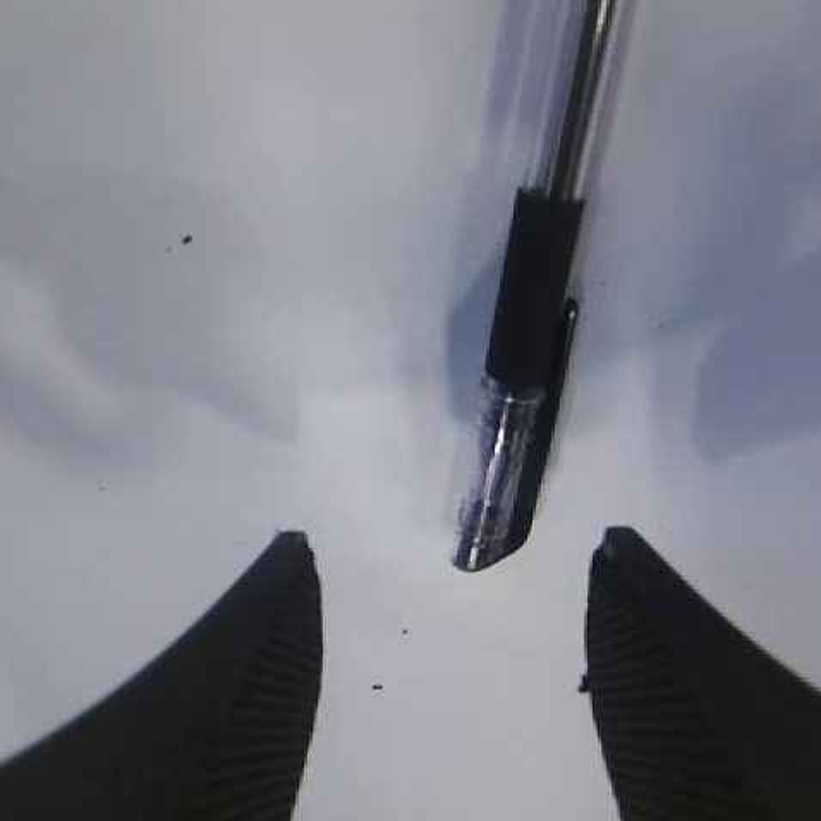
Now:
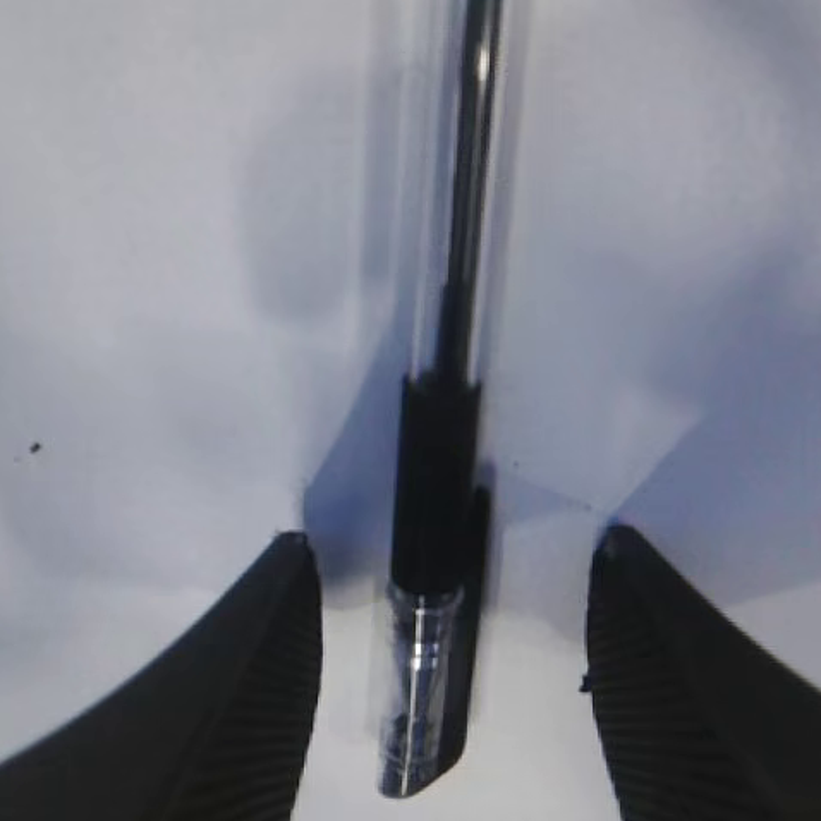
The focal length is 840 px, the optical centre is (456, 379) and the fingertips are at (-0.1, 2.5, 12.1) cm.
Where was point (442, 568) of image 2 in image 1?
[530, 364]
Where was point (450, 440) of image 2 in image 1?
[553, 248]
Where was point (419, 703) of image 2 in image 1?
[495, 489]
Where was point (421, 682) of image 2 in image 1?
[499, 469]
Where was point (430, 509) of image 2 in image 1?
[528, 308]
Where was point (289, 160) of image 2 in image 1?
out of view
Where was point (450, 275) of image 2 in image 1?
[569, 109]
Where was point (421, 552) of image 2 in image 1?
[514, 347]
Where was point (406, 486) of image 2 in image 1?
[509, 286]
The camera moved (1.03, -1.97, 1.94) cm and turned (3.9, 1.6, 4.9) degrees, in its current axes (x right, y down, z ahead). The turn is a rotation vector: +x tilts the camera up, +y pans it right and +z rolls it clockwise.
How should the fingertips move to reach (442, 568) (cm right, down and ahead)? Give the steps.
Match in image 1: (530, 364)
Lens distortion: small
With the camera's turn undone = (530, 364) rotated by (-3.9, -1.6, -4.9) degrees = (507, 416)
Disparity in y = 416 - 568 = -152 px
Pixels from centre = 416 - 379 = 37 px
Depth = (focal length * move down - pixels from centre * move ahead) / disparity = (840 * (-1.97) - 37 * 1.94) / (-152) = (-1654.8 - 71.78) / (-152) = -1726.58 / (-152) = 11.4 cm
Right of the camera = (x - centre x) * depth / focal length = (442 - 456) * 11.4 / 840 = -0.2 cm
Down from the camera = (y - centre y) * depth / focal length = (568 - 379) * 11.4 / 840 = 2.6 cm
Offset = (right, down, depth) - fingertips = (-0.2, 2.6, 11.4) - (-0.1, 2.5, 12.1) = (-0.1, 0.1, -0.7) cm
Between the fingers? yes
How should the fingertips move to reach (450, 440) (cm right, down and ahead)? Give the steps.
Match in image 1: (553, 248)
Lens distortion: small
With the camera's turn undone = (553, 248) rotated by (-3.9, -1.6, -4.9) degrees = (520, 300)
Disparity in y = 300 - 440 = -140 px
Pixels from centre = 300 - 379 = -79 px
Depth = (focal length * move down - pixels from centre * move ahead) / disparity = (840 * (-1.97) - (-79) * 1.94) / (-140) = (-1654.8 - (-153.26)) / (-140) = -1501.54 / (-140) = 10.7 cm
Right of the camera = (x - centre x) * depth / focal length = (450 - 456) * 10.7 / 840 = -0.1 cm
Down from the camera = (y - centre y) * depth / focal length = (440 - 379) * 10.7 / 840 = 0.8 cm
Offset = (right, down, depth) - fingertips = (-0.1, 0.8, 10.7) - (-0.1, 2.5, 12.1) = (0.0, -1.7, -1.4) cm
Between the fingers? no
